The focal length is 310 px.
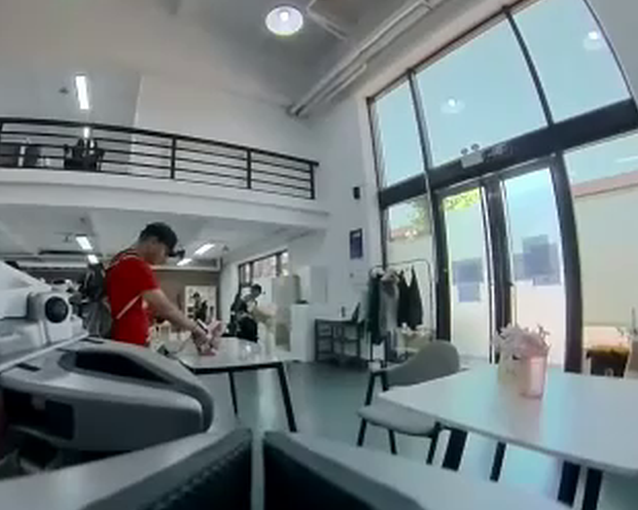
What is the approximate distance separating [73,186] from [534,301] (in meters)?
5.73

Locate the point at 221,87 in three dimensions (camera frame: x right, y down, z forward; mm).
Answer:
(-1623, -3014, 5015)

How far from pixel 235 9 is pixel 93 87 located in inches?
109.38

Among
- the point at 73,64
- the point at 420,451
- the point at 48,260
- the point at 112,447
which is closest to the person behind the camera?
the point at 112,447

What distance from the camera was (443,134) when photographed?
416.1 centimetres

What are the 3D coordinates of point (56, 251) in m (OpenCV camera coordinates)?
(-5.360, -0.176, 5.029)

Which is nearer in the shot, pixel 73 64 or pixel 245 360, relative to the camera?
pixel 245 360

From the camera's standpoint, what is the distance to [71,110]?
4482mm

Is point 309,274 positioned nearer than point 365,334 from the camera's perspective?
No

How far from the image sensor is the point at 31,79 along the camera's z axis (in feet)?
11.98

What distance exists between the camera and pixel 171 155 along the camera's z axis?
14.334 feet

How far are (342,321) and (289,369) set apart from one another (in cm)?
111.2

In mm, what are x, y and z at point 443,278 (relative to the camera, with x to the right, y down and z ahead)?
(1655, 294, 4083)

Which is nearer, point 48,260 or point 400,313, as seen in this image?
point 400,313

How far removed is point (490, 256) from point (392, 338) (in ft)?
5.88

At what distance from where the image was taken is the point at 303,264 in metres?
6.07

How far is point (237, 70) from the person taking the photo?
503.6 centimetres

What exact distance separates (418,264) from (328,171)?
2448 millimetres

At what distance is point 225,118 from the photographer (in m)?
5.08

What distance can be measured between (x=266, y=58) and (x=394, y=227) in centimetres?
376.7

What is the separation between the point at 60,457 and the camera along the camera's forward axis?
99mm

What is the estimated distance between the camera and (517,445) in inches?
21.66

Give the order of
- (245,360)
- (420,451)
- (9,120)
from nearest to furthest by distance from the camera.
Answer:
1. (245,360)
2. (420,451)
3. (9,120)
